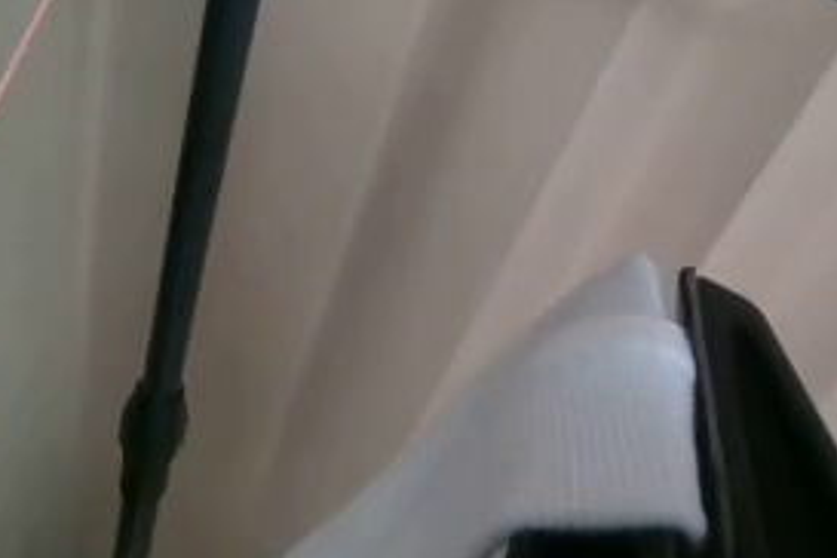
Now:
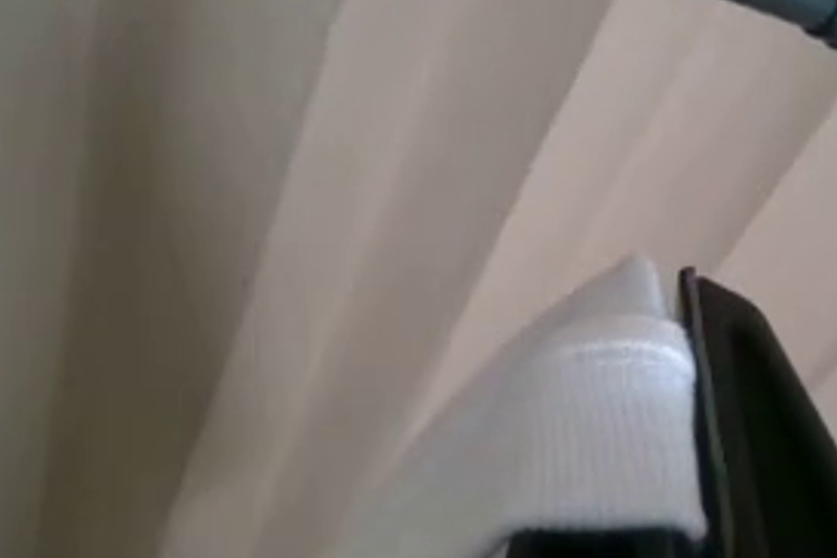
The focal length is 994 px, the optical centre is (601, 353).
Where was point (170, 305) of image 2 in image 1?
[410, 302]
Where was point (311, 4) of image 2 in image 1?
[579, 61]
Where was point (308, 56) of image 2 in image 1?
[568, 103]
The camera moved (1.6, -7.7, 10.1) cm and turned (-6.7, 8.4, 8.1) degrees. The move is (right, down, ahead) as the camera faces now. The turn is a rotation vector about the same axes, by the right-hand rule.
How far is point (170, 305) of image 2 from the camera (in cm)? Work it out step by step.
Match in image 1: (410, 302)
Lens distortion: small
Corrected for the turn = (410, 302) rotated by (6.7, -8.4, -8.1) degrees = (236, 220)
Parallax in y = 220 - 305 = -85 px
Pixels from centre = 220 - 353 = -133 px
Depth = (focal length · move down - pixels from centre · move ahead) / parallax = (994 · (-7.7) - (-133) · 10.1) / (-85) = (-7653.8 - (-1343.3)) / (-85) = -6310.5 / (-85) = 74.2 cm
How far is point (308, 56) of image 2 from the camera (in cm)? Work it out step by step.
Match in image 1: (568, 103)
Lens distortion: small
Corrected for the turn = (568, 103) rotated by (6.7, -8.4, -8.1) degrees = (371, -12)
Parallax in y = -12 - 56 = -68 px
Pixels from centre = -12 - 353 = -365 px
Depth = (focal length · move down - pixels from centre · move ahead) / parallax = (994 · (-7.7) - (-365) · 10.1) / (-68) = (-7653.8 - (-3686.5)) / (-68) = -3967.3 / (-68) = 58.3 cm
